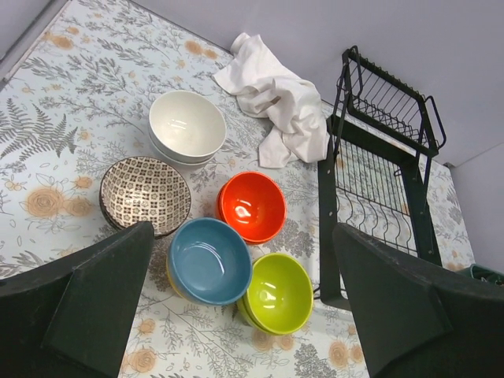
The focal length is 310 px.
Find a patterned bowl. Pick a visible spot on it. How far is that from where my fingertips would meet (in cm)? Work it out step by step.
Where the fingertips would meet: at (242, 229), depth ≈ 14.9 cm
Patterned bowl: at (140, 189), depth ≈ 44.8 cm
Forward = object depth − fingertip depth = 44.8 − 14.9 = 29.9 cm
Right of the fingertips ≈ -15.1 cm
Down from the fingertips ≈ -2.2 cm
Total distance = √(forward² + right² + down²) = √(29.9² + (-15.1)² + (-2.2)²) = 33.6 cm
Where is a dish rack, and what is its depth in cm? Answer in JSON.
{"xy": [373, 185], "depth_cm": 75.5}
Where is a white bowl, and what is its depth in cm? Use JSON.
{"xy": [187, 125], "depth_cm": 47.2}
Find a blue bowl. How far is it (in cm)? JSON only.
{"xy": [209, 257], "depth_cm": 43.3}
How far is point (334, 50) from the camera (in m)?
0.728
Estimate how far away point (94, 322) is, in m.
0.094
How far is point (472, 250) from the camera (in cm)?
86.5
